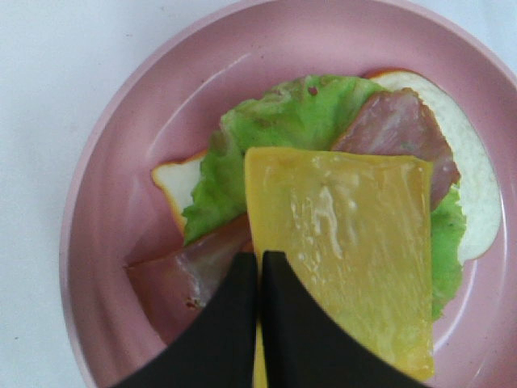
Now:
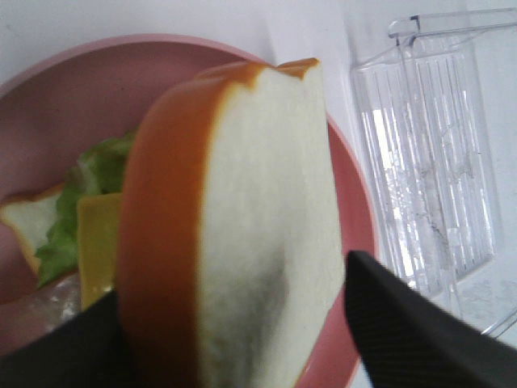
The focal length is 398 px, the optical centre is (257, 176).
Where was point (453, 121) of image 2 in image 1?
out of view
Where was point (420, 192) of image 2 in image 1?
out of view
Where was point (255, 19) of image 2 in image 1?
out of view
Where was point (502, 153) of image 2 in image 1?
out of view
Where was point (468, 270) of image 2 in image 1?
out of view
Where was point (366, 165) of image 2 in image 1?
out of view
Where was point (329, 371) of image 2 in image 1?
out of view
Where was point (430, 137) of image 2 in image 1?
out of view
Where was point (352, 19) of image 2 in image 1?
out of view
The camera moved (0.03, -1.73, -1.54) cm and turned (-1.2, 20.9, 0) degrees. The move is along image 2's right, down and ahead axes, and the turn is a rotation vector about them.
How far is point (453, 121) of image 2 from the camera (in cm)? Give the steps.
Same point in image 1: out of view, so can't triangulate
Estimated depth ≈ 31.5 cm
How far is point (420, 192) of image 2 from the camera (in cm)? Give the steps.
Same point in image 1: out of view, so can't triangulate
Estimated depth ≈ 29.1 cm
